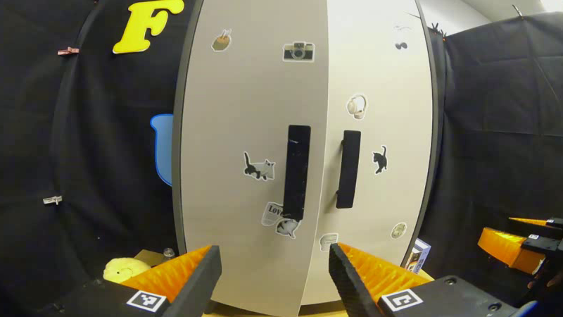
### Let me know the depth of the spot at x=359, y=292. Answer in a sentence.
In this image, the depth of the spot at x=359, y=292 is roughly 8.8cm.

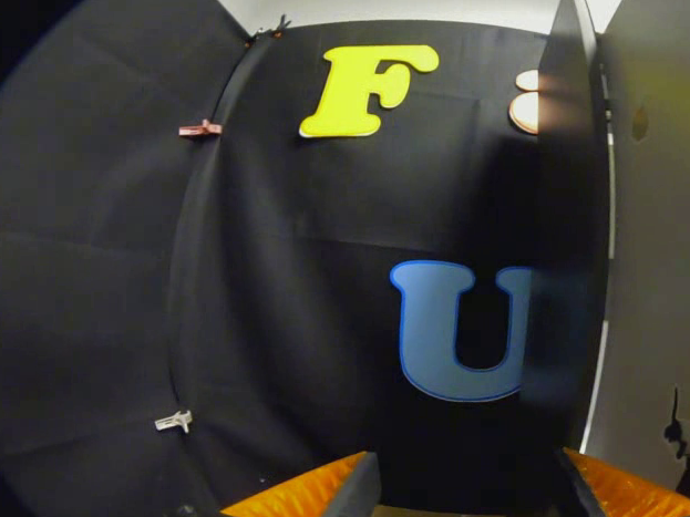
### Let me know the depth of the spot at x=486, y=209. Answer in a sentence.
In this image, the depth of the spot at x=486, y=209 is roughly 60.0cm.

